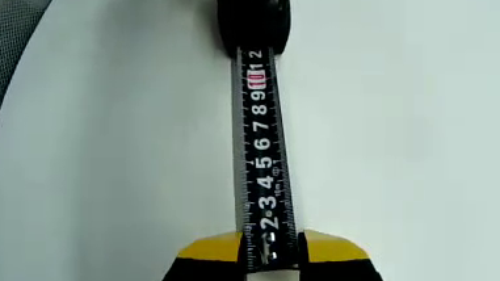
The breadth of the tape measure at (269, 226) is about 0.023 metres.
